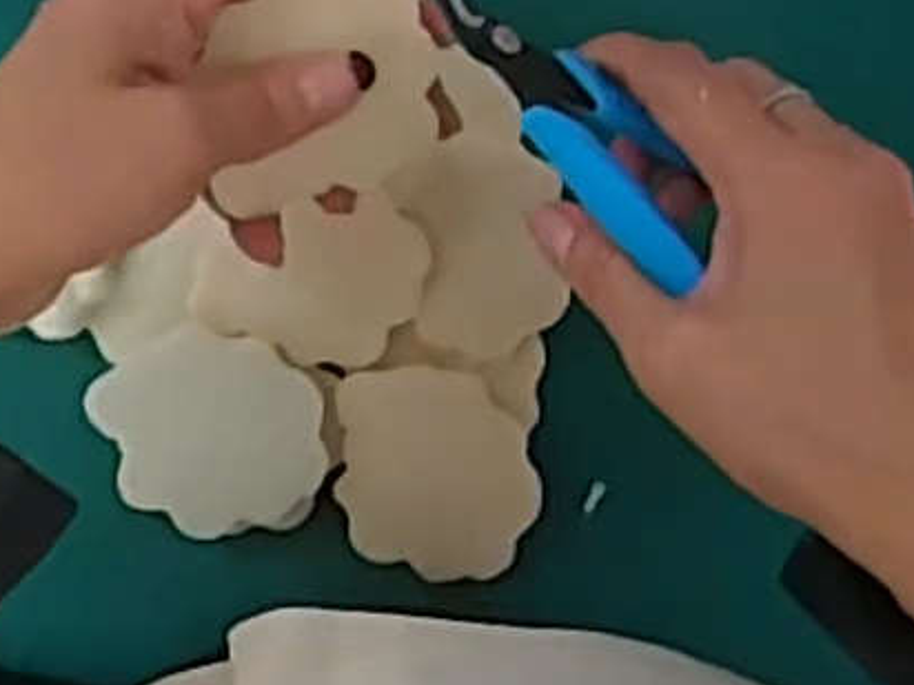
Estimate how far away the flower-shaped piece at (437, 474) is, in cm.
45.5
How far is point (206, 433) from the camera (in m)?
0.448
